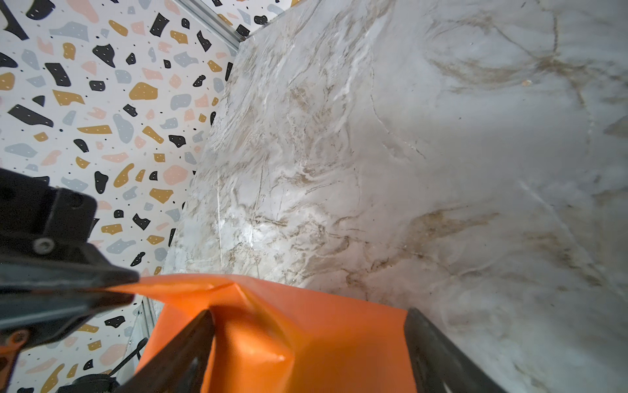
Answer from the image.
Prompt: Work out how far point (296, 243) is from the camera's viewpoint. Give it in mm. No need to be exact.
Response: 267 millimeters

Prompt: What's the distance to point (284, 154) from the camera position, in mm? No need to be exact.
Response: 333 millimeters

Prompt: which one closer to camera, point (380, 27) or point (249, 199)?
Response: point (380, 27)

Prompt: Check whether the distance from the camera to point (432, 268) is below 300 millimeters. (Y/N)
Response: Y

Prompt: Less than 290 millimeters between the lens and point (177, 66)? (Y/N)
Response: N

